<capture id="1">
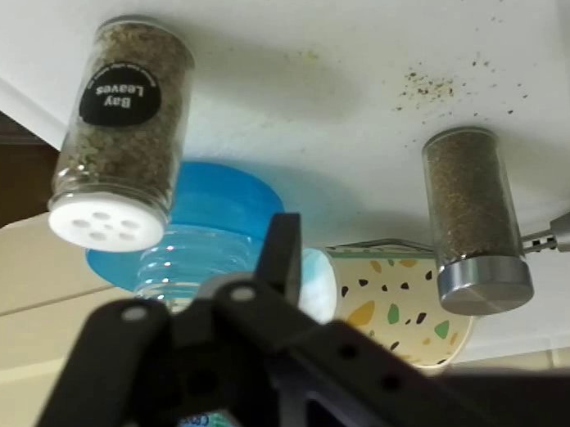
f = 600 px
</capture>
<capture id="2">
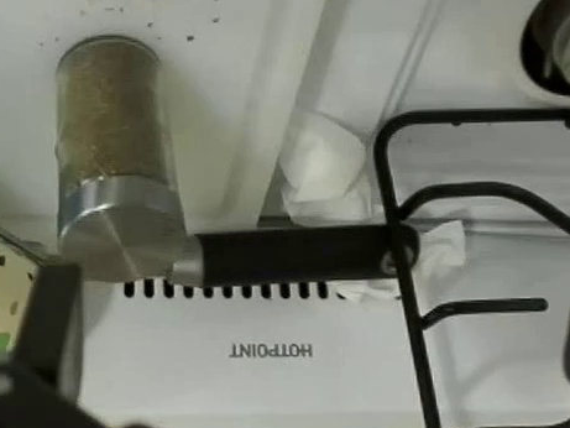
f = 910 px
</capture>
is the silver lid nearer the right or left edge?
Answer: left
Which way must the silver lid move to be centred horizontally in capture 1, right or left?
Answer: left
